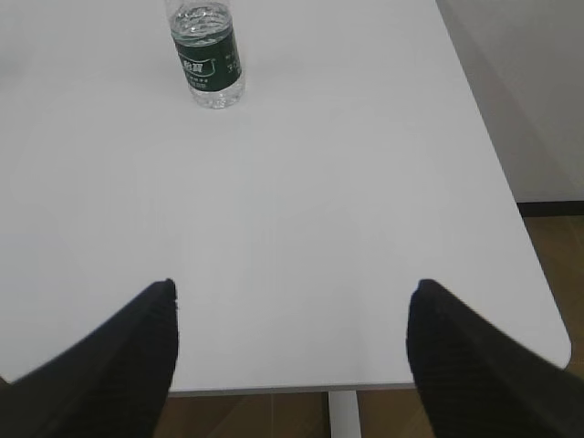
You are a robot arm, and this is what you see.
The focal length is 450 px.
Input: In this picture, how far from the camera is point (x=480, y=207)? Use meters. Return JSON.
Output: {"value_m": 0.404}
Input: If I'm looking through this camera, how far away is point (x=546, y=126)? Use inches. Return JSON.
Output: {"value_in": 37.1}
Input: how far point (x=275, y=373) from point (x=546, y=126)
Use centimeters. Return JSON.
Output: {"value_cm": 86.9}
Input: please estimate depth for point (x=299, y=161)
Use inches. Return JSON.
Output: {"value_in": 17.5}
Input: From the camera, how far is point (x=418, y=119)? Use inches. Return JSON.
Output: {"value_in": 18.6}
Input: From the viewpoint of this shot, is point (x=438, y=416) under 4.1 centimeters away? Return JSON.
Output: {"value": false}
